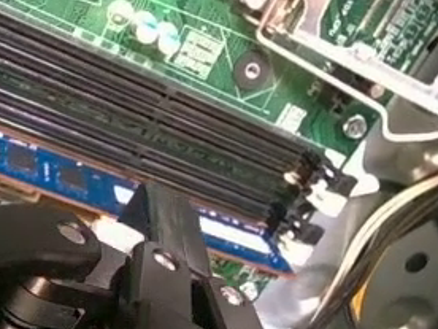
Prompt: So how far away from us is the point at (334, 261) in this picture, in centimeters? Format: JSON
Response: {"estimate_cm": 26.4}

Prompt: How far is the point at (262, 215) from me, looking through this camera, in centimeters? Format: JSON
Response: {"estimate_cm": 22.2}

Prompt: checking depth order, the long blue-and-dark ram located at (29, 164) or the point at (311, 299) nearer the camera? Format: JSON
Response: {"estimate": "long blue-and-dark ram located at (29, 164)"}

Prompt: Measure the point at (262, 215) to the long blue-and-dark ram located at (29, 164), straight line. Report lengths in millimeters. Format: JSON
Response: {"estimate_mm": 86}

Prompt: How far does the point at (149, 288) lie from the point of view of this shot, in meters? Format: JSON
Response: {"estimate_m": 0.106}

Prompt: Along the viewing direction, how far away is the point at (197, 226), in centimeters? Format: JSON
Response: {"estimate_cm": 15.0}

